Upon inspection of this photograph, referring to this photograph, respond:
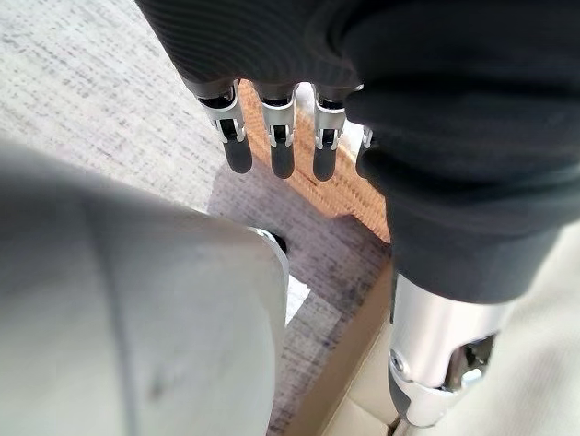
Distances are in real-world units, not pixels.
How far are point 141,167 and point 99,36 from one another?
240mm

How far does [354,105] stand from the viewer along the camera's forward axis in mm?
67

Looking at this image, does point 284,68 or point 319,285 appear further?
point 319,285

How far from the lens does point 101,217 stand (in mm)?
108

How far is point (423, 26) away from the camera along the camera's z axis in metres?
0.05

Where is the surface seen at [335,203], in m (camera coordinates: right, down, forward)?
(0.084, -0.026, 0.534)

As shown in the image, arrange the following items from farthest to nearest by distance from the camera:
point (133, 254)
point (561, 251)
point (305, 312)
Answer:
1. point (305, 312)
2. point (561, 251)
3. point (133, 254)

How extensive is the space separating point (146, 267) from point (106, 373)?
36mm

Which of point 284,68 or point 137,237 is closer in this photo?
point 284,68

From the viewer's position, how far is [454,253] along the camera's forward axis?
0.227 feet

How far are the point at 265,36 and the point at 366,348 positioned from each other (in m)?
0.43

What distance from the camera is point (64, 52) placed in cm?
52.8

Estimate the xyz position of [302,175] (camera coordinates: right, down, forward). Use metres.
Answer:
(0.023, -0.075, 0.526)

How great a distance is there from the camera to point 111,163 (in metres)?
0.53

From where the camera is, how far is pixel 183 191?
556 millimetres

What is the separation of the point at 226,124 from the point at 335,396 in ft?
1.29

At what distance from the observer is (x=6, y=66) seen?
50.1cm

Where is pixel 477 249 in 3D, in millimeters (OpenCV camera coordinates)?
(44, 7, 67)

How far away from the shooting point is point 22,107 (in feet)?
1.65

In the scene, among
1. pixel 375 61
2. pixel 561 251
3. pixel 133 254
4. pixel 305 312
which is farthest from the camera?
pixel 305 312

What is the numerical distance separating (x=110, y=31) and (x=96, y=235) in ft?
2.03

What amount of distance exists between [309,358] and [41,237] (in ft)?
1.93

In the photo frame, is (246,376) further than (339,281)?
No
